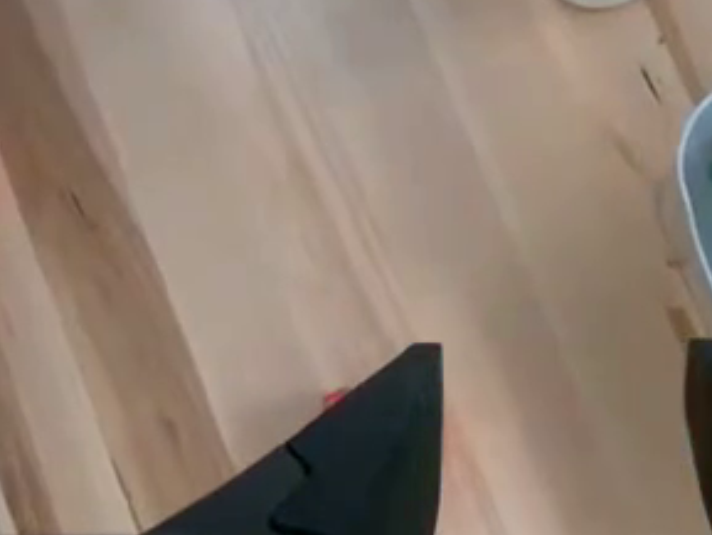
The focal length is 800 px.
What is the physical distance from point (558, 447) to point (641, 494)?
37 millimetres

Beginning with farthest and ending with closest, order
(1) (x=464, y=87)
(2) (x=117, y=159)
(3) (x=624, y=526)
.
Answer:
(2) (x=117, y=159), (1) (x=464, y=87), (3) (x=624, y=526)

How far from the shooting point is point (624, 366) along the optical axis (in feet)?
0.985

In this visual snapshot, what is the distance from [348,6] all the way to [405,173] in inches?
2.94

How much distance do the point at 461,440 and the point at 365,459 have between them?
0.806ft

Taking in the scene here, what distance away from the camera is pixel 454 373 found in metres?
0.313

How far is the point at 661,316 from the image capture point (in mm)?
299

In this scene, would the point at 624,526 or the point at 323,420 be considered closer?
the point at 323,420

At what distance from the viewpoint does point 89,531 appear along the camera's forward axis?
1.099 feet

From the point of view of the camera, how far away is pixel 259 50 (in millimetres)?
337

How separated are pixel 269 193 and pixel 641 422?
173 mm

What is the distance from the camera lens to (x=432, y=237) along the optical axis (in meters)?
0.318

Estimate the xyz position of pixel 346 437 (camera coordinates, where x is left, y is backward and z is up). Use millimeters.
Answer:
(1, -78, -16)

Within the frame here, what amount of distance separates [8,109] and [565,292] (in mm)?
241

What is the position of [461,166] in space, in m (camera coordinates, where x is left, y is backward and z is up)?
(-0.043, -0.318, 0.041)

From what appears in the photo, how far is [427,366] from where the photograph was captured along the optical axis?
9.8 cm

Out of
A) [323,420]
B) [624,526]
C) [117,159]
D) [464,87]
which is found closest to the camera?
[323,420]

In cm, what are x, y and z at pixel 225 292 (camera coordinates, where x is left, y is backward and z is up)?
(5.0, -33.2, -0.9)

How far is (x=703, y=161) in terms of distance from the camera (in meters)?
0.291

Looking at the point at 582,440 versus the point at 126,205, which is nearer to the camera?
the point at 582,440

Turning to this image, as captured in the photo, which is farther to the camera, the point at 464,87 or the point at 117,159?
the point at 117,159

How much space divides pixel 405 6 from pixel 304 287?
12.2 centimetres

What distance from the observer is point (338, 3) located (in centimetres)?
33.2
